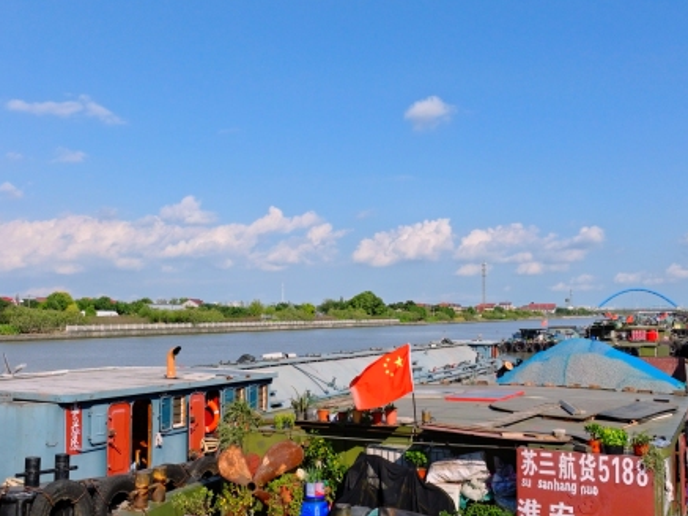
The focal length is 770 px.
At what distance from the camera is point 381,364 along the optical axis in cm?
936

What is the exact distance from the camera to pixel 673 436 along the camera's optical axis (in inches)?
389

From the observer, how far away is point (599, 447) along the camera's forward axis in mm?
8276

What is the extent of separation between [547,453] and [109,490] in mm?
7240

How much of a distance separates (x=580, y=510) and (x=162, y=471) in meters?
7.53

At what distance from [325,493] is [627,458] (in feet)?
12.5

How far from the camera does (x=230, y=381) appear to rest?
1646 centimetres

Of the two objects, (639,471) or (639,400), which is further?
(639,400)

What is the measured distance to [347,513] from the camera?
28.3 ft

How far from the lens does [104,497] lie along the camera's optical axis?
39.5ft

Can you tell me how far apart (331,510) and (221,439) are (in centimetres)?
230

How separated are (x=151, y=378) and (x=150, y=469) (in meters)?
3.08

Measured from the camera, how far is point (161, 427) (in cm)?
1448

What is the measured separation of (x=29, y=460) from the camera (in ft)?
37.8

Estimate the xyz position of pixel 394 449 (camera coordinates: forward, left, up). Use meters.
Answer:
(9.66, -0.63, -2.40)

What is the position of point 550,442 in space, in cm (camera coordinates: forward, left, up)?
(846, -225, -203)

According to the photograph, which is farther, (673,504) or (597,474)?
(673,504)

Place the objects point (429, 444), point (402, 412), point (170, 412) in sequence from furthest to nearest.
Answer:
point (170, 412)
point (402, 412)
point (429, 444)

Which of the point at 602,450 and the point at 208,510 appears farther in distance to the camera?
the point at 208,510

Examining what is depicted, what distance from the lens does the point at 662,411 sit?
11.6 metres

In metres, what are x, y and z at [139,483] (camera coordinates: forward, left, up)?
(10.83, 2.90, -3.20)

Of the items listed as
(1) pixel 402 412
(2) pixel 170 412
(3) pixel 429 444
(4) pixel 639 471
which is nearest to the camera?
(4) pixel 639 471

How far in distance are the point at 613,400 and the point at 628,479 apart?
560 centimetres
